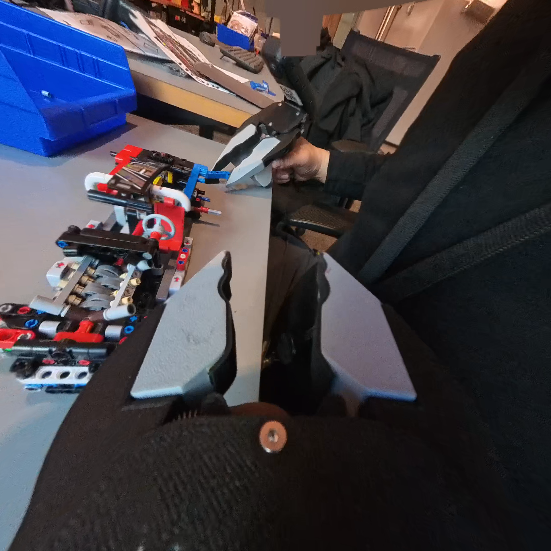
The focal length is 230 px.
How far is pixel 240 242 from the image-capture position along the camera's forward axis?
27.6 cm

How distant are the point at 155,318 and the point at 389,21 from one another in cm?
728.6

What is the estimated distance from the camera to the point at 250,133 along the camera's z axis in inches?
13.94

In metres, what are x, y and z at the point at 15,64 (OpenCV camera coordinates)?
(-0.404, -0.328, 0.360)

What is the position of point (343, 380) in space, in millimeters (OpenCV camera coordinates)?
(19, 30, 66)

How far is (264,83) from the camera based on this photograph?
63.9 centimetres

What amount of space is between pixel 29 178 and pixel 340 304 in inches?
13.50

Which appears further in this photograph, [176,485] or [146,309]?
[146,309]

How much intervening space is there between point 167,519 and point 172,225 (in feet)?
0.594

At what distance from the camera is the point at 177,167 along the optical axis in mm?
247

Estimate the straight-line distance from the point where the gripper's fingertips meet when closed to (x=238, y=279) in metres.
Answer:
0.092

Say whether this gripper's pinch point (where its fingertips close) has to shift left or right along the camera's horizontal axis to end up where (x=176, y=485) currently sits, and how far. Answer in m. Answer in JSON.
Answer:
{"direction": "left", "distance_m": 0.018}

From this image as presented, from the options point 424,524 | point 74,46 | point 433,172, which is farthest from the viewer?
point 74,46

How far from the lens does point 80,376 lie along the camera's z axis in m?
0.130

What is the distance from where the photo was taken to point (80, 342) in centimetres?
12.4

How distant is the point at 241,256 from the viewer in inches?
10.19

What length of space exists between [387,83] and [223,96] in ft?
2.619

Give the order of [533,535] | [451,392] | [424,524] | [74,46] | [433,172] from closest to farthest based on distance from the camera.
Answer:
[424,524] → [451,392] → [533,535] → [433,172] → [74,46]

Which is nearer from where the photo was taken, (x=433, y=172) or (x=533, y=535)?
(x=533, y=535)

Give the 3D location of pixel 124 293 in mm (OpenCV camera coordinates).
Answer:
(-98, 12, 149)

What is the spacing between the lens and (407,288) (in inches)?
6.86

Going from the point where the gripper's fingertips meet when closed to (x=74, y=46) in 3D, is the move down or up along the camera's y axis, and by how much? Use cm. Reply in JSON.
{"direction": "up", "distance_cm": 32.9}

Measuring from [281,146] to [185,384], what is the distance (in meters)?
0.346

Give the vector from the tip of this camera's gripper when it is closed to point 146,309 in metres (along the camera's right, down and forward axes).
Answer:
(-0.091, 0.039, 0.011)

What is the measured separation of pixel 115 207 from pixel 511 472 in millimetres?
283

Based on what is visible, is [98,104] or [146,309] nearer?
[146,309]

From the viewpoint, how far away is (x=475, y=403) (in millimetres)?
125
